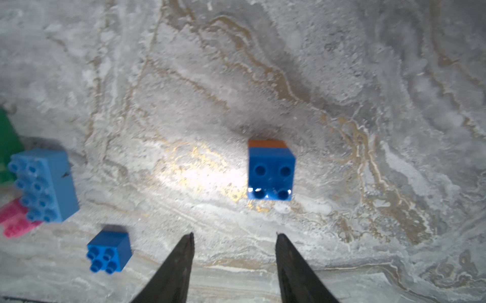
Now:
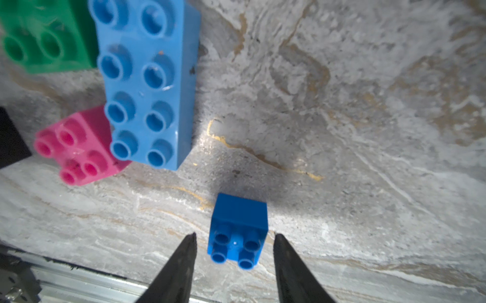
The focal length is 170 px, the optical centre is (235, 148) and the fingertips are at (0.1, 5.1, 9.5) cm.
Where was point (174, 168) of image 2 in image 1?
[62, 221]
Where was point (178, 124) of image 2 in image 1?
[57, 200]
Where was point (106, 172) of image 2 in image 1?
[28, 228]
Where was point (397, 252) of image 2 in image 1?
[210, 252]
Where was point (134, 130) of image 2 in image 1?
[36, 207]
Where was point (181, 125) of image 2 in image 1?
[60, 201]
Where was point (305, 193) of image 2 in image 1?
[144, 224]
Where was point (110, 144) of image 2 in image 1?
[25, 214]
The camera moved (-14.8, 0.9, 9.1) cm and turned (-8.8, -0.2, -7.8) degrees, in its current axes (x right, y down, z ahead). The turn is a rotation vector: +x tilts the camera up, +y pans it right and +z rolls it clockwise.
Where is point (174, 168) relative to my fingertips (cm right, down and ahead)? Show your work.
In image 1: (62, 221)
Lens distortion: small
Without the rotation = (62, 221) rotated by (8.8, 0.2, 7.8) degrees = (64, 169)
Disparity in x = 64 - 174 = -110 px
Pixels from centre = 64 - 235 = -171 px
Depth = (focal length * move right - pixels from centre * move ahead) / disparity = (170 * (-14.8) - (-171) * 9.1) / (-110) = (-2516 - (-1556.1)) / (-110) = -959.9 / (-110) = 8.7 cm
Right of the camera = (x - centre x) * depth / focal length = (174 - 235) * 8.7 / 170 = -3.1 cm
Down from the camera = (y - centre y) * depth / focal length = (168 - 148) * 8.7 / 170 = 1.0 cm
Offset = (right, down, depth) - fingertips = (-3.1, 1.0, 8.7) - (0.1, 5.1, 9.5) = (-3.2, -4.1, -0.8) cm
Between the fingers? no
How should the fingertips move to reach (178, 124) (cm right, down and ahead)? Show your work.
In image 1: (57, 200)
Lens distortion: small
Without the rotation = (57, 200) rotated by (8.8, 0.2, 7.8) degrees = (59, 149)
Disparity in x = 59 - 178 = -119 px
Pixels from centre = 59 - 235 = -176 px
Depth = (focal length * move right - pixels from centre * move ahead) / disparity = (170 * (-14.8) - (-176) * 9.1) / (-119) = (-2516 - (-1601.6)) / (-119) = -914.4 / (-119) = 7.7 cm
Right of the camera = (x - centre x) * depth / focal length = (178 - 235) * 7.7 / 170 = -2.6 cm
Down from the camera = (y - centre y) * depth / focal length = (124 - 148) * 7.7 / 170 = -1.1 cm
Offset = (right, down, depth) - fingertips = (-2.6, -1.1, 7.7) - (0.1, 5.1, 9.5) = (-2.7, -6.2, -1.8) cm
Between the fingers? no
